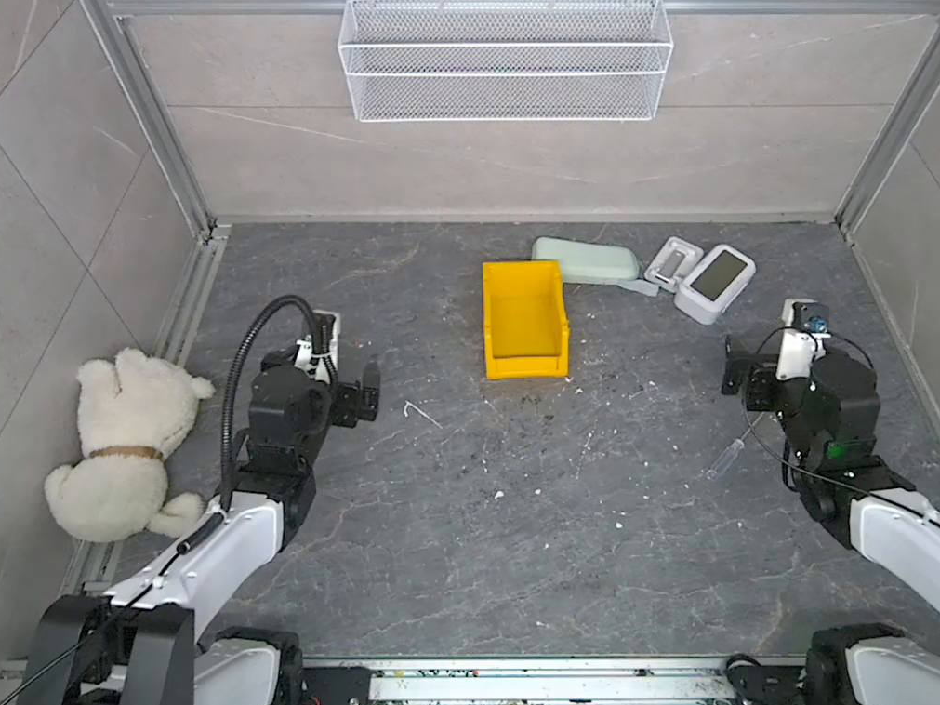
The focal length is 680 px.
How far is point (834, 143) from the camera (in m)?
1.154
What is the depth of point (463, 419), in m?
0.979
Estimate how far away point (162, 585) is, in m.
0.474
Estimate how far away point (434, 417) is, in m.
0.982
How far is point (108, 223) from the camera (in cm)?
99.5
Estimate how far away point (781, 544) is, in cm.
86.9
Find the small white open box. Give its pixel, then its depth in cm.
(668, 269), 114.4 cm
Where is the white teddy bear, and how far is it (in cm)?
(137, 405), 89.2 cm
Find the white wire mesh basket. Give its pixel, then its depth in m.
(392, 71), 1.024 m
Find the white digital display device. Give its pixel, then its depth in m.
(722, 277), 1.094 m
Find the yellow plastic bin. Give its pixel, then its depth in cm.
(527, 334), 111.2 cm
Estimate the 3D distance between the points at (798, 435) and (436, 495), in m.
0.459
